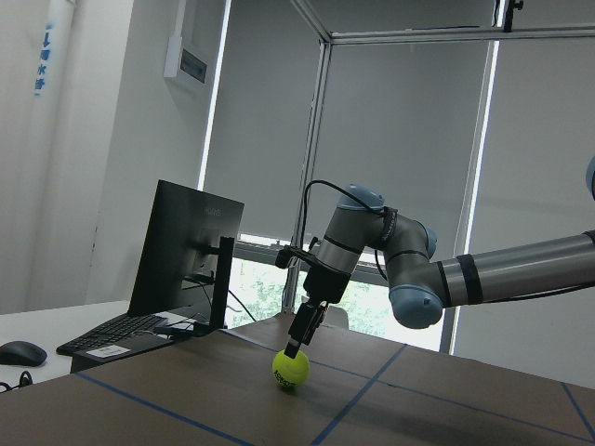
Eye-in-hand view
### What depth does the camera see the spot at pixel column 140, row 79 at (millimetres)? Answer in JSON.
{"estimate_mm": 2219}

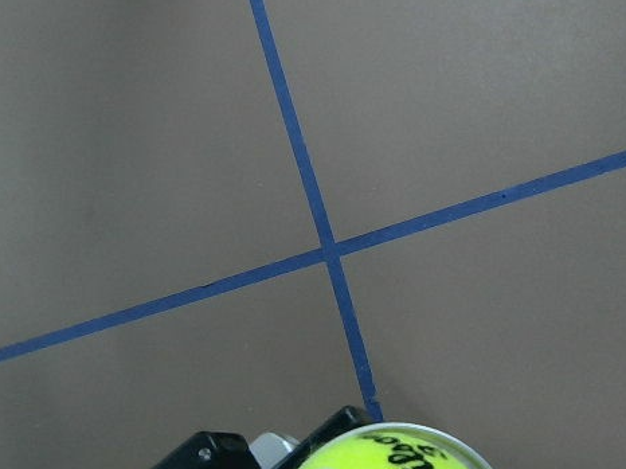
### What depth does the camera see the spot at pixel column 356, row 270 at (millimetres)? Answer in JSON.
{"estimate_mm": 429}

